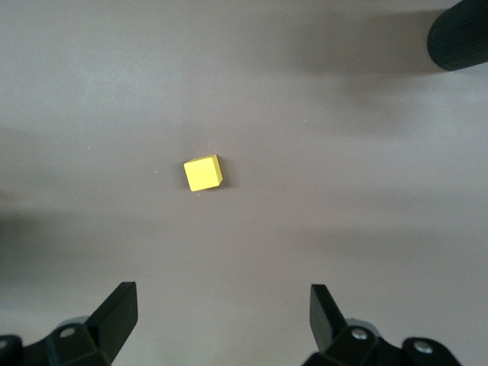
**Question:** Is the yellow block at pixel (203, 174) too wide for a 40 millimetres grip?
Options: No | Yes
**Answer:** Yes

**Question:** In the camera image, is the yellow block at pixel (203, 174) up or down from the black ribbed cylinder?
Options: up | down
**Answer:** down

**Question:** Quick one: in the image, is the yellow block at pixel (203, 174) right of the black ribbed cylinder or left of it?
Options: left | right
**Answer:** left

